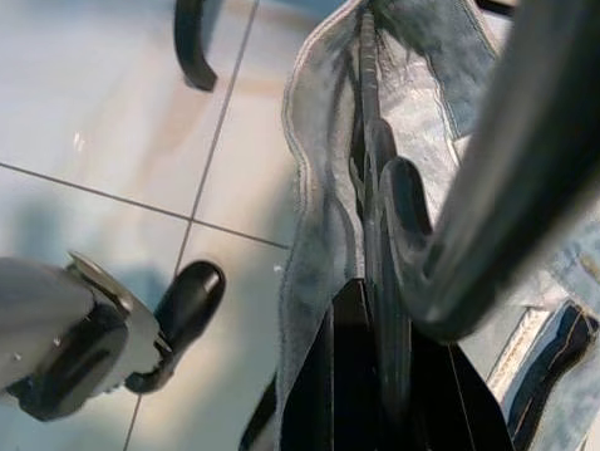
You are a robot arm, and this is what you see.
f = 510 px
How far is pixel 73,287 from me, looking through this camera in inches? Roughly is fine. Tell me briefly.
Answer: The distance from the camera to pixel 73,287 is 13 in.
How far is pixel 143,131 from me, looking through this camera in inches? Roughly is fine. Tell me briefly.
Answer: The distance from the camera to pixel 143,131 is 27 in.
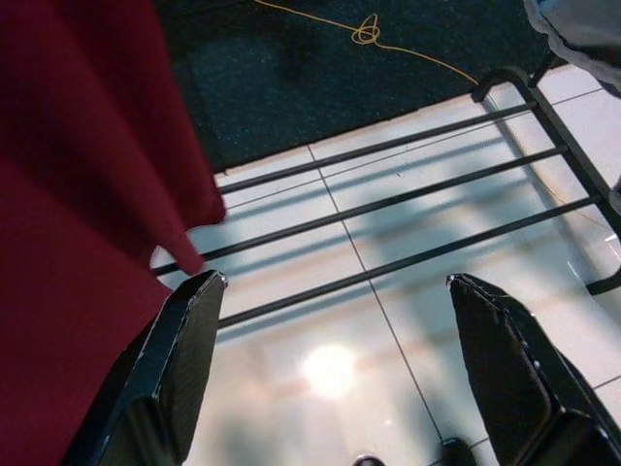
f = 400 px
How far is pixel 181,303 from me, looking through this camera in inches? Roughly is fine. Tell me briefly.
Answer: The distance from the camera to pixel 181,303 is 3 in.
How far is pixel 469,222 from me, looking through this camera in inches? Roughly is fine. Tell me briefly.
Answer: The distance from the camera to pixel 469,222 is 28 in.
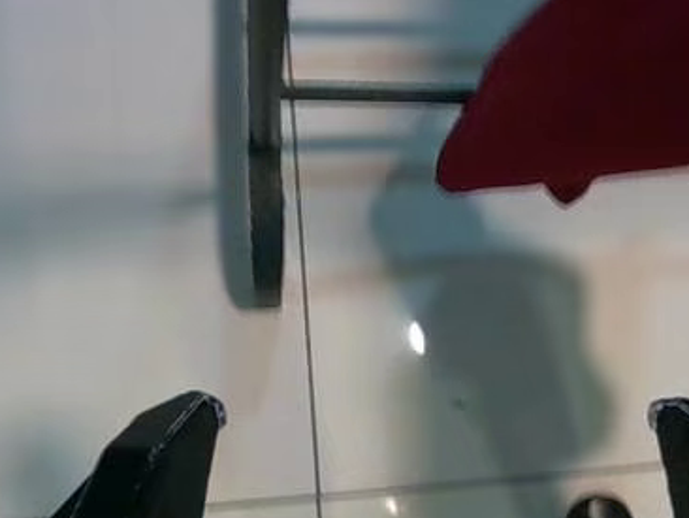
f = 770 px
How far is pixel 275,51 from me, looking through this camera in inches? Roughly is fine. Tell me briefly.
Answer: The distance from the camera to pixel 275,51 is 23 in.
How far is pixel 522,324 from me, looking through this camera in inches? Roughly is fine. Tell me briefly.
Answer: The distance from the camera to pixel 522,324 is 27 in.
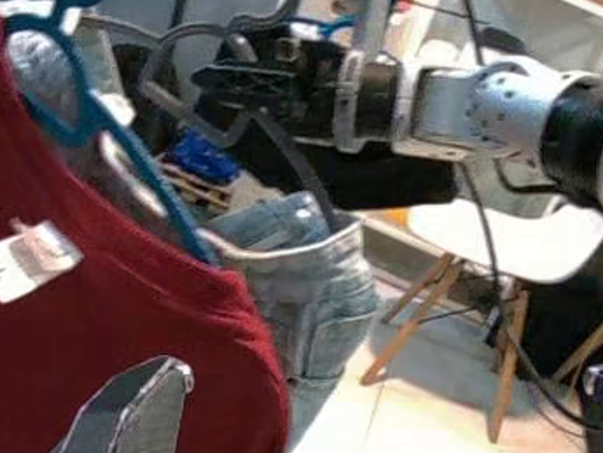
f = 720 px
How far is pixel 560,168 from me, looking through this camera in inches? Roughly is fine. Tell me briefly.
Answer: The distance from the camera to pixel 560,168 is 14 in.
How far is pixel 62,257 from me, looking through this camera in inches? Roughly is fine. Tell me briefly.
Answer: The distance from the camera to pixel 62,257 is 13 in.
